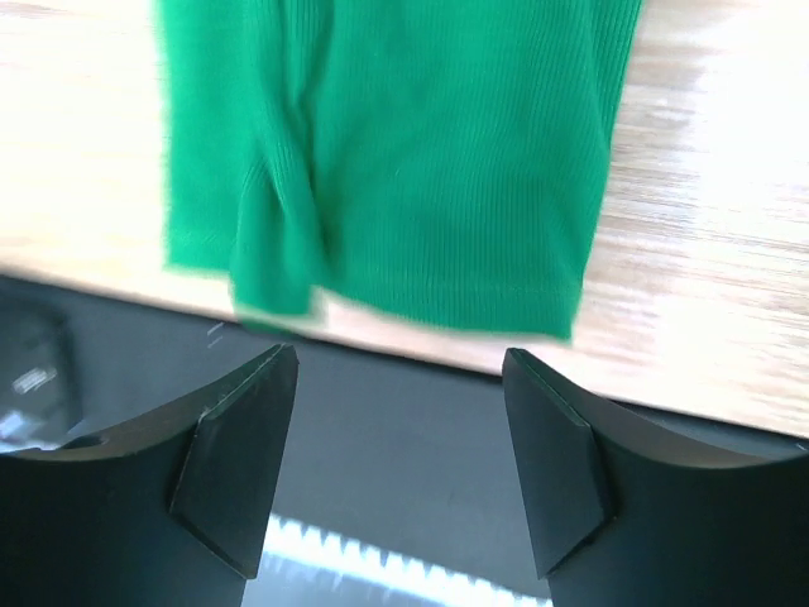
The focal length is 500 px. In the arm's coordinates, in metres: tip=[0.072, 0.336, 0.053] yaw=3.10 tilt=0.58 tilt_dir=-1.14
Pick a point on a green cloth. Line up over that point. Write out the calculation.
Green cloth: pixel (397, 154)
Spot straight below the gripper: (429, 316)
Error right in the image ~ -0.012 m
Error up in the image ~ 0.058 m
Image right, in the arm's axes = (cos(yaw), sin(yaw)) = (cos(3.10), sin(3.10)) = (-0.999, 0.042)
Image up, in the arm's axes = (-sin(yaw), cos(yaw)) = (-0.042, -0.999)
Move = error right * image right + error up * image up = -0.012 * (-0.999, 0.042) + 0.058 * (-0.042, -0.999) = (0.010, -0.058) m
New position = tip + move = (0.072, 0.336) + (0.010, -0.058) = (0.082, 0.278) m
Length of the move = sqrt(0.010**2 + (-0.058)**2) = 0.059 m
Lined up before moving (within 0.02 m)? 0.059 >= 0.02, so no
